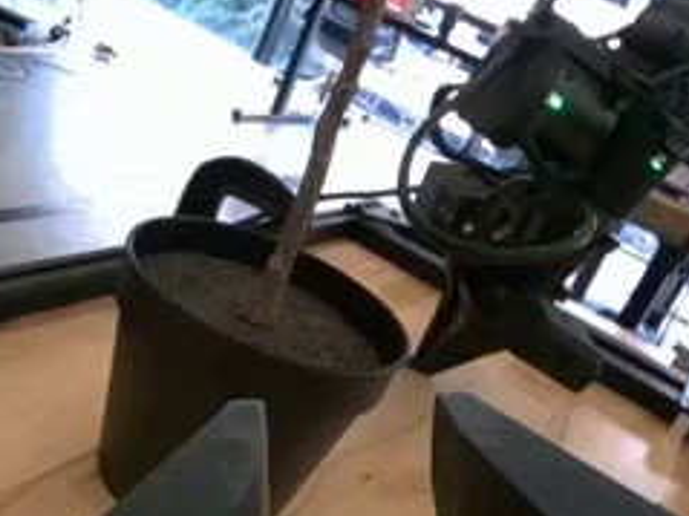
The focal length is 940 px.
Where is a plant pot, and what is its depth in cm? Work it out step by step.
Position in the image: (188, 367)
Edges: (113, 352), (387, 384)
Apparent size = sqrt((387 - 113)**2 + (384 - 352)**2) = 276 px
Actual size ~ 10.6 cm
Depth = focal length * actual size / apparent size = 940 * 10.6 / 276 = 36.1 cm
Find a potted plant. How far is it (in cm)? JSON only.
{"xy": [266, 318], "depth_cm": 38.2}
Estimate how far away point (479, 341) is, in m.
0.58
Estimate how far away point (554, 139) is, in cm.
51.6
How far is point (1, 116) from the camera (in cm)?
349.1
